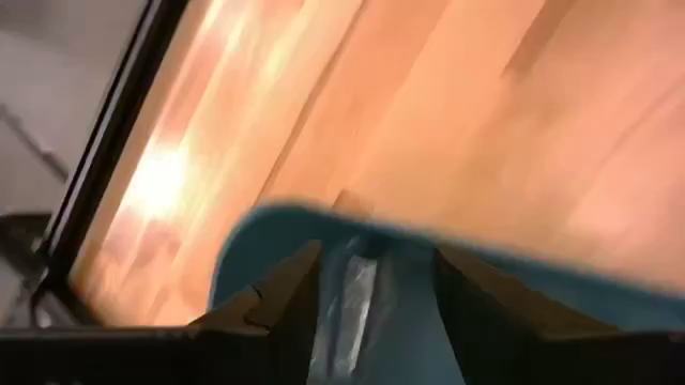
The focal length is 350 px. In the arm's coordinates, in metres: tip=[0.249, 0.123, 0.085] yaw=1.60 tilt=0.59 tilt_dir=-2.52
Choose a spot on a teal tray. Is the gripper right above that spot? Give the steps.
Teal tray: pixel (322, 229)
Going straight down, the gripper lands at: (421, 249)
Error right in the image ≈ -0.056 m
Error up in the image ≈ 0.012 m
Image right, in the arm's axes = (cos(yaw), sin(yaw)) = (cos(1.60), sin(1.60)) = (-0.029, 1.000)
Image up, in the arm's axes = (-sin(yaw), cos(yaw)) = (-1.000, -0.029)
Move = error right * image right + error up * image up = -0.056 * (-0.029, 1.000) + 0.012 * (-1.000, -0.029) = (-0.010, -0.056) m
Target = tip + move = (0.249, 0.123) + (-0.010, -0.056) = (0.239, 0.067) m
Length of the move = sqrt((-0.010)^2 + (-0.056)^2) = 0.057 m
Lined up (within 0.02 m)? 0.057 >= 0.02, so no
